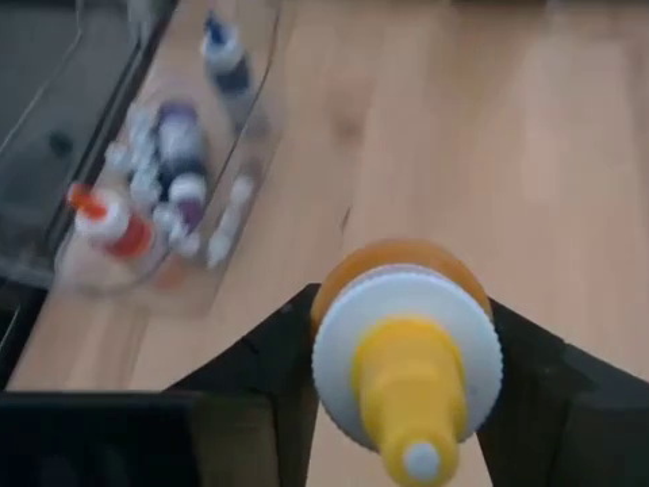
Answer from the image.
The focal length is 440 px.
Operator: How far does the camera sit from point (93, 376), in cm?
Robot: 33.4 centimetres.
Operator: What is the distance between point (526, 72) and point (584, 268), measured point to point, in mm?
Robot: 200 millimetres.
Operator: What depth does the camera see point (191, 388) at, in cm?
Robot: 6.4 centimetres.
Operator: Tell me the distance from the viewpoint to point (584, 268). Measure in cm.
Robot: 32.8 centimetres.
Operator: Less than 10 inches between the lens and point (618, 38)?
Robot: No.
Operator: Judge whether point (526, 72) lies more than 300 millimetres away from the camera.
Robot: Yes.
